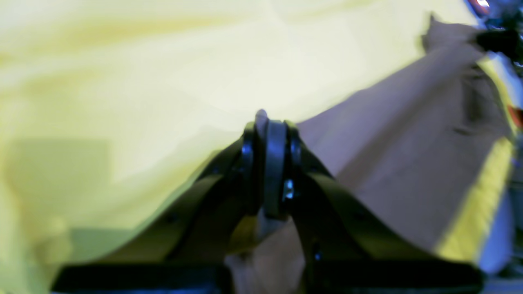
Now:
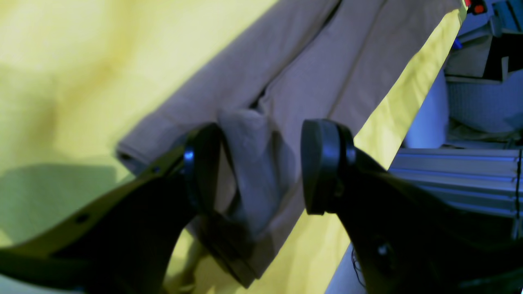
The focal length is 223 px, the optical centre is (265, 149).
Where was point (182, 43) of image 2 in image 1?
hidden
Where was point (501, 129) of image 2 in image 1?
out of view
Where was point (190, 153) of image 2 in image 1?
moved
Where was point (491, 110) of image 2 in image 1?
out of view
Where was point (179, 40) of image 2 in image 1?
hidden
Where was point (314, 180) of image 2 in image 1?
on the gripper
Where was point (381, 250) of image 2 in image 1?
on the gripper
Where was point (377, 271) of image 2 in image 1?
on the gripper
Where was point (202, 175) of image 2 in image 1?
on the gripper
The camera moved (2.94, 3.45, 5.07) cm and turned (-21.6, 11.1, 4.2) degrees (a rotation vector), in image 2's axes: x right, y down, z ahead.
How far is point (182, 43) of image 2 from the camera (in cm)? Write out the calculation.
In image 1: hidden, so can't triangulate
Depth by eye ~ 12.5 cm
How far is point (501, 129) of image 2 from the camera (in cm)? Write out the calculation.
In image 1: out of view, so can't triangulate
Depth by eye ~ 85.3 cm
